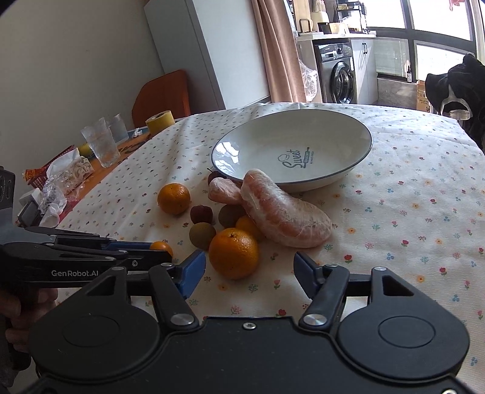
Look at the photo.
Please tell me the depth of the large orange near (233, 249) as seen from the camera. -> approx. 6.6 inches
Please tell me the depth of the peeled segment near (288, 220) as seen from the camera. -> approx. 7.1 inches
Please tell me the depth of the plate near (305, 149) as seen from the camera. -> approx. 12.2 inches
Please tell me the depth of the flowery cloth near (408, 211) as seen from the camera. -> approx. 7.3 inches
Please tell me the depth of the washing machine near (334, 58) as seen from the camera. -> approx. 56.3 inches
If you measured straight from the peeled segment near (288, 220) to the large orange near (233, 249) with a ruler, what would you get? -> approx. 2.0 inches
